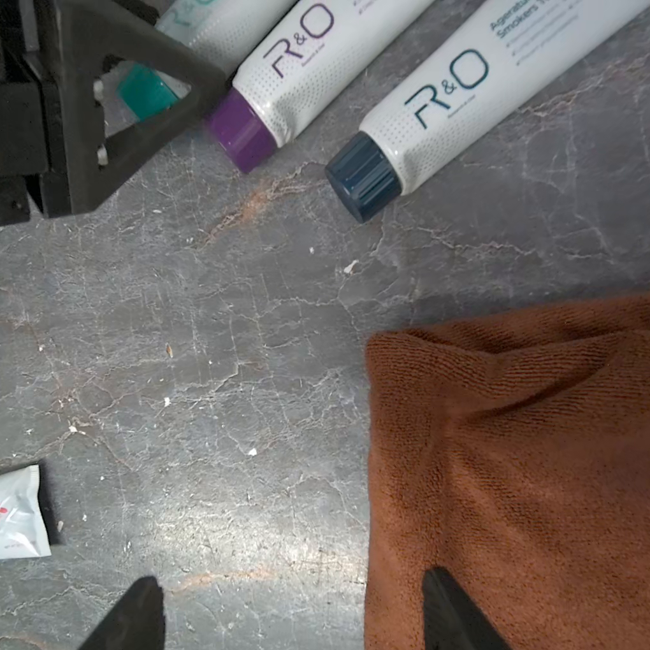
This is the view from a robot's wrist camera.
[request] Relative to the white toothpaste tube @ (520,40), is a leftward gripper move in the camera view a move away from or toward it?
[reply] away from
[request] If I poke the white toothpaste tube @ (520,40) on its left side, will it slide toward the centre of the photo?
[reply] no
